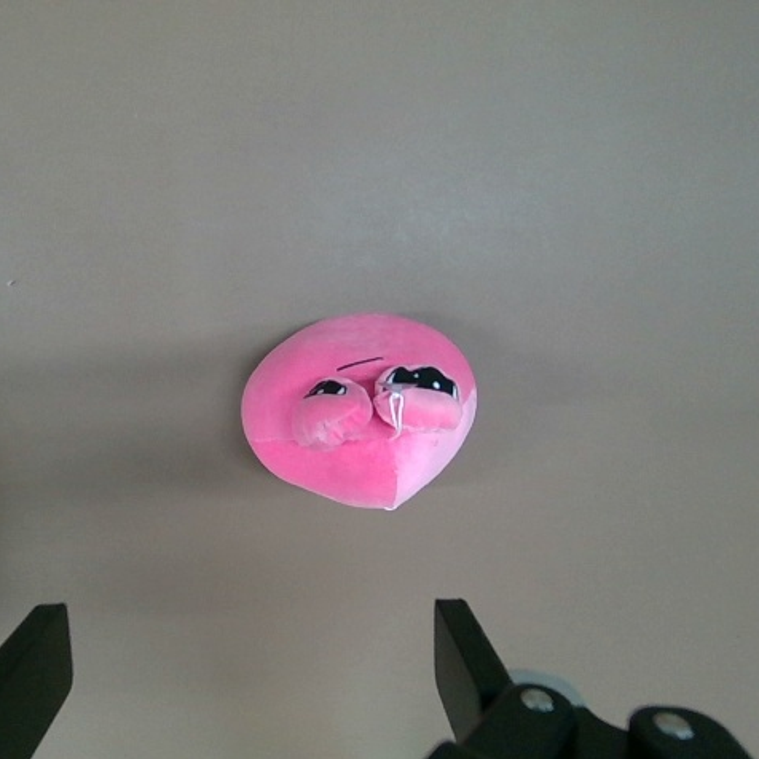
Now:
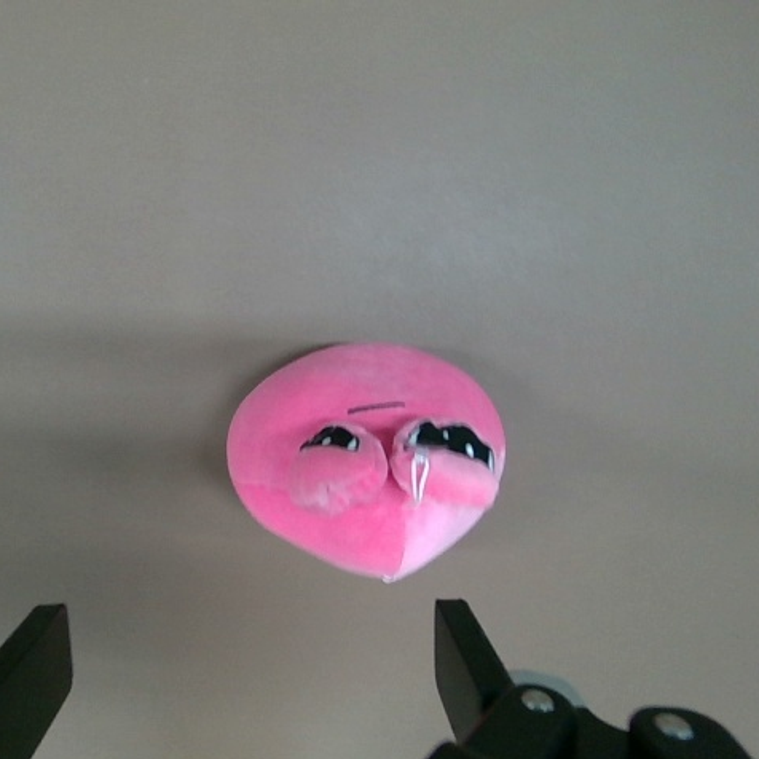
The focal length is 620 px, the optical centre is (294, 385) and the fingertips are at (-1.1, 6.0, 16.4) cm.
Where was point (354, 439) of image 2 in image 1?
[342, 387]
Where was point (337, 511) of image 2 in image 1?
[334, 444]
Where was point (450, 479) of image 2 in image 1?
[421, 407]
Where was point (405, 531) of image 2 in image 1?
[395, 461]
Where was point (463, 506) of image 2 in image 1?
[434, 429]
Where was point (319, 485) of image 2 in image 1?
[317, 424]
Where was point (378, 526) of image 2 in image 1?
[372, 459]
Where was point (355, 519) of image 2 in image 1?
[352, 454]
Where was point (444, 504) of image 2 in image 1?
[419, 430]
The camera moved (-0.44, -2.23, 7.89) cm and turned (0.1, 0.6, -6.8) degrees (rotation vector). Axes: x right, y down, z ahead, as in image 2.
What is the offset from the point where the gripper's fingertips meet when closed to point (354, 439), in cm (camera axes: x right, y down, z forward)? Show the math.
Same point in image 1: (342, 387)
Lens distortion: small
Without the rotation = (342, 387) rotated by (-0.1, -0.6, 6.8) degrees = (335, 393)
Disparity in y = 393 - 439 = -46 px
Pixels from centre = 393 - 385 = 8 px
Depth = (focal length * move down - pixels from centre * move ahead) / disparity = (620 * (-2.23) - 8 * 7.89) / (-46) = (-1382.6 - 63.12) / (-46) = -1445.72 / (-46) = 31.4 cm
Right of the camera = (x - centre x) * depth / focal length = (354 - 294) * 31.4 / 620 = 3.0 cm
Down from the camera = (y - centre y) * depth / focal length = (439 - 385) * 31.4 / 620 = 2.7 cm
Offset = (right, down, depth) - fingertips = (3.0, 2.7, 31.4) - (-1.1, 6.0, 16.4) = (4.1, -3.3, 15.0) cm
Between the fingers? no
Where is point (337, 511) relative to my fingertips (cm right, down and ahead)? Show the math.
Same point in image 1: (334, 444)
Lens distortion: small
Without the rotation = (334, 444) rotated by (-0.1, -0.6, 6.8) degrees = (320, 449)
Disparity in y = 449 - 511 = -62 px
Pixels from centre = 449 - 385 = 64 px
Depth = (focal length * move down - pixels from centre * move ahead) / disparity = (620 * (-2.23) - 64 * 7.89) / (-62) = (-1382.6 - 504.96) / (-62) = -1887.56 / (-62) = 30.4 cm
Right of the camera = (x - centre x) * depth / focal length = (337 - 294) * 30.4 / 620 = 2.1 cm
Down from the camera = (y - centre y) * depth / focal length = (511 - 385) * 30.4 / 620 = 6.2 cm
Offset = (right, down, depth) - fingertips = (2.1, 6.2, 30.4) - (-1.1, 6.0, 16.4) = (3.2, 0.2, 14.0) cm
Between the fingers? no
